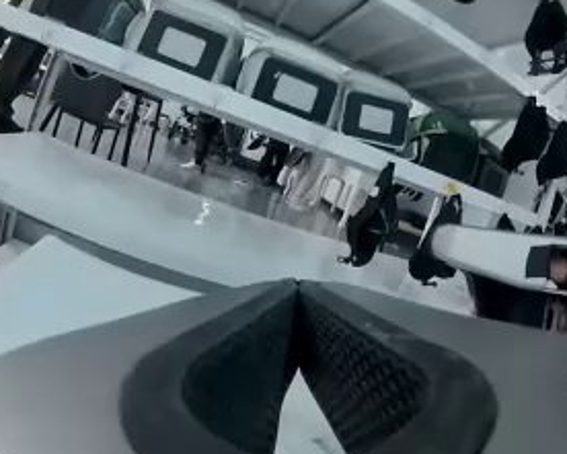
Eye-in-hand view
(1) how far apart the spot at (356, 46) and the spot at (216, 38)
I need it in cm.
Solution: ~60.2 centimeters.
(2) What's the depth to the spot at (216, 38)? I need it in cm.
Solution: ~69.6 centimeters.
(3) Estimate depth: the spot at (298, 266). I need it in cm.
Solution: ~96.1 centimeters.
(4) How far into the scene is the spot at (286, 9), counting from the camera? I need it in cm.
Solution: ~89.4 centimeters.
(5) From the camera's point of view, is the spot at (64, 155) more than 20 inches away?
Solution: Yes.
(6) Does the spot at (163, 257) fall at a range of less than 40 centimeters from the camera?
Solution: No.
